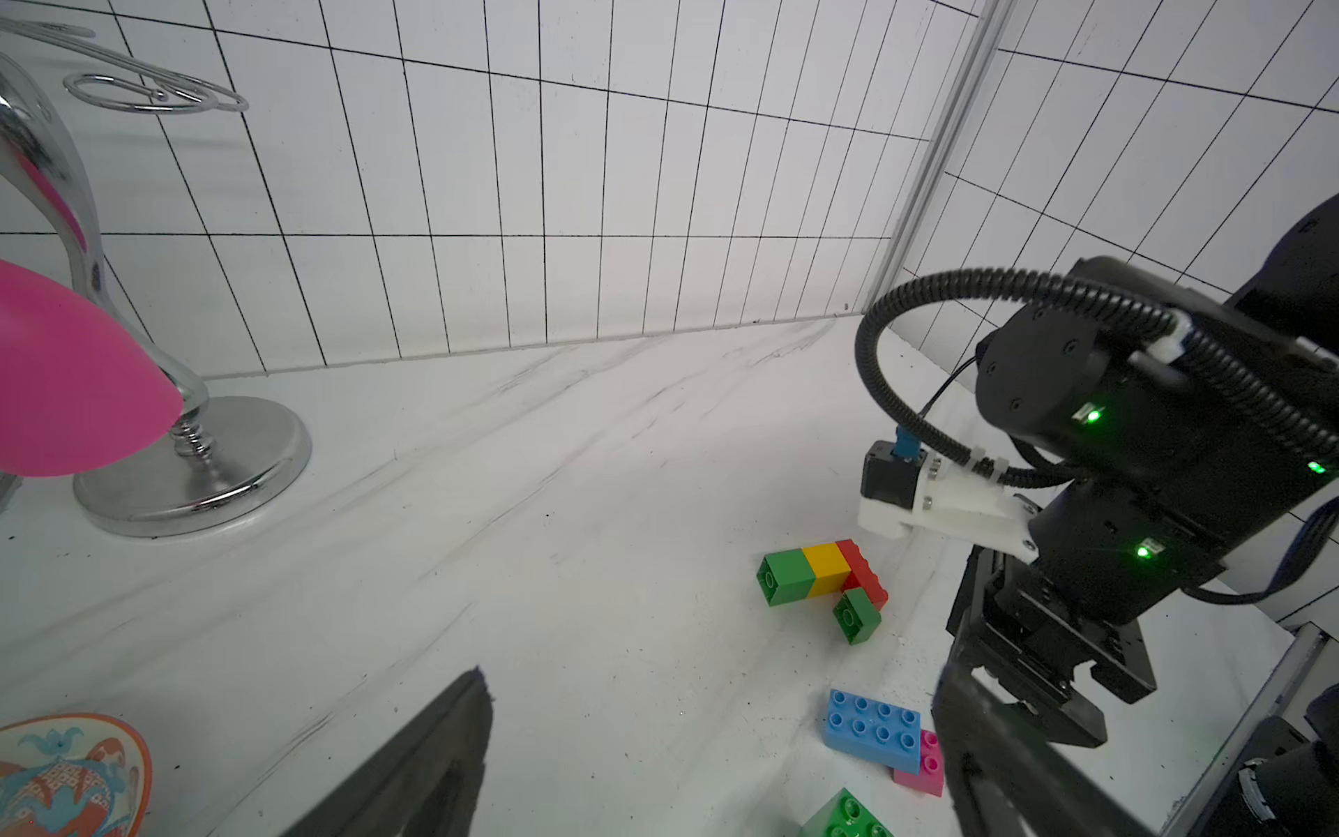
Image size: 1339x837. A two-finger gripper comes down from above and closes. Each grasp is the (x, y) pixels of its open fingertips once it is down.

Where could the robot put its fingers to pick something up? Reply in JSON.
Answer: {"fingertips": [[782, 547], [819, 617]]}

